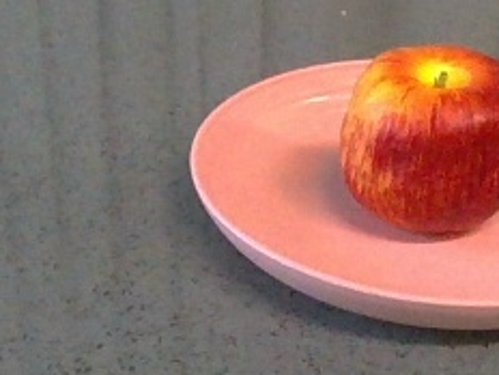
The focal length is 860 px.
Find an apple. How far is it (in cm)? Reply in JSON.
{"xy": [435, 139], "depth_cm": 29.4}
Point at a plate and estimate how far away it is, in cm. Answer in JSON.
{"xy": [274, 192], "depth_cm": 35.5}
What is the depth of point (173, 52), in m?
0.521
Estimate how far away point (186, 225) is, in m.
0.347
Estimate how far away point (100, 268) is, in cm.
32.2
